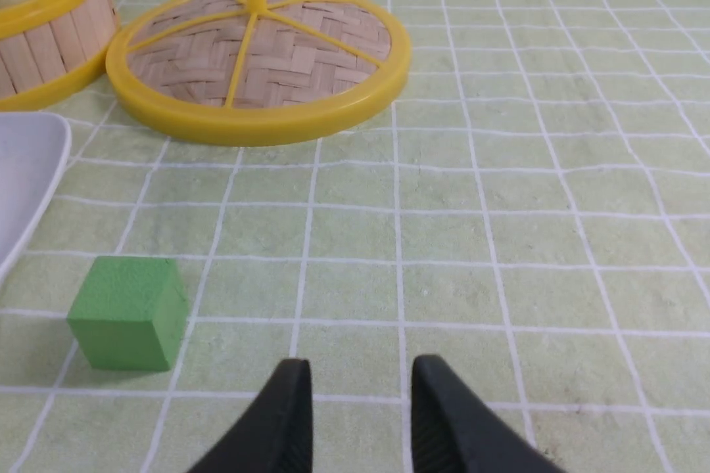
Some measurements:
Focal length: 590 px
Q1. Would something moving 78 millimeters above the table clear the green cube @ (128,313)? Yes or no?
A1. Yes

